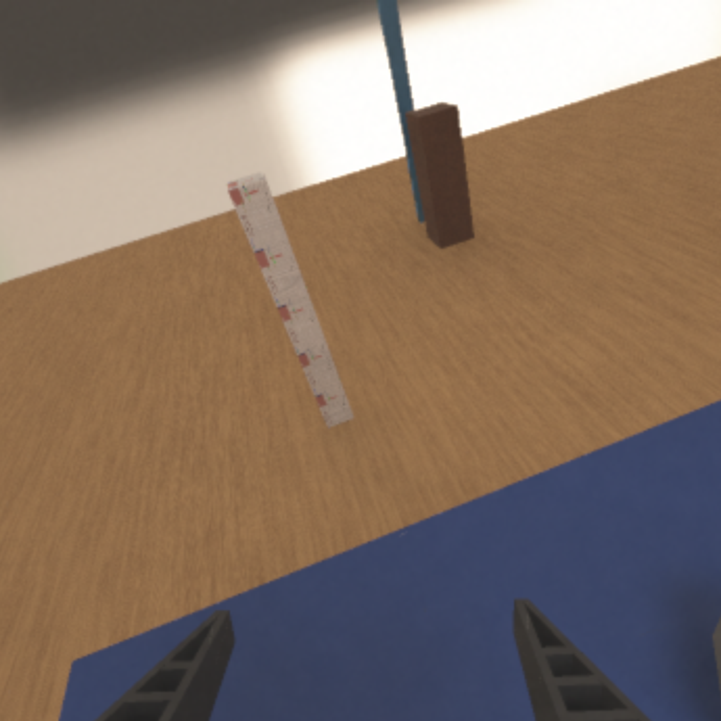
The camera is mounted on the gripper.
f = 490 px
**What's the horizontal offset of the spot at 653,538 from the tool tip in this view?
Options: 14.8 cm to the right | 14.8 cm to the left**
14.8 cm to the right

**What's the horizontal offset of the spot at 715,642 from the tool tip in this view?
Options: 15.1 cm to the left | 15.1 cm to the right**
15.1 cm to the right

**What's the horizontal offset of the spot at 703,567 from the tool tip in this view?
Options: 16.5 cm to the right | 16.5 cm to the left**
16.5 cm to the right

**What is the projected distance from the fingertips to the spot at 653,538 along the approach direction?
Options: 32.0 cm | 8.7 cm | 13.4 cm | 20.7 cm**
13.4 cm

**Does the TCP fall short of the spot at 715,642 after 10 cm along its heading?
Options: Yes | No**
No

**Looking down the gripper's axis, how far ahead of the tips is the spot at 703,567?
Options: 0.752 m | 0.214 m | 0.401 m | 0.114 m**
0.114 m

